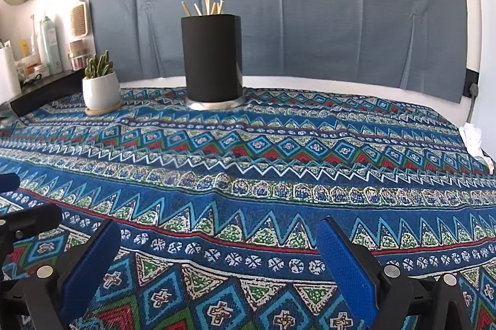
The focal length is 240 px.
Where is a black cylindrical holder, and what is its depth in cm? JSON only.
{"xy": [212, 40], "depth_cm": 36.5}
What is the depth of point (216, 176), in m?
0.23
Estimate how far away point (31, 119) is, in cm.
46.3
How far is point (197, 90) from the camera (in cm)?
41.4
